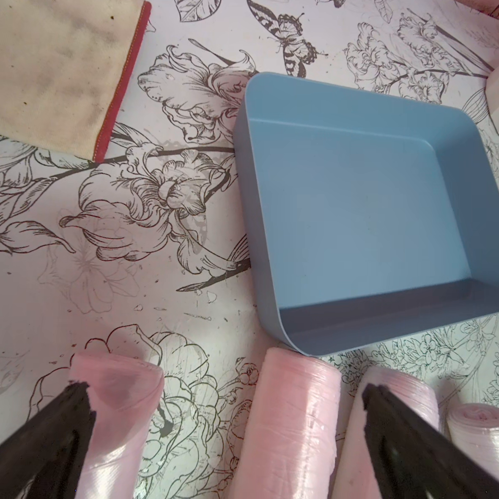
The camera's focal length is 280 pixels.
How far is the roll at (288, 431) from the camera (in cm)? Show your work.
True span: about 4.8 cm
Edges: (247, 421), (335, 443)
Span in the image = sqrt((335 - 247)^2 + (443 - 421)^2) = 91 px
Depth = focal length * true span / span in the image = 280 * 4.8 / 91 = 14.8 cm
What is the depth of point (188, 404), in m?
0.175
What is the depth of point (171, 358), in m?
0.177
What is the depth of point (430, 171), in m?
0.308
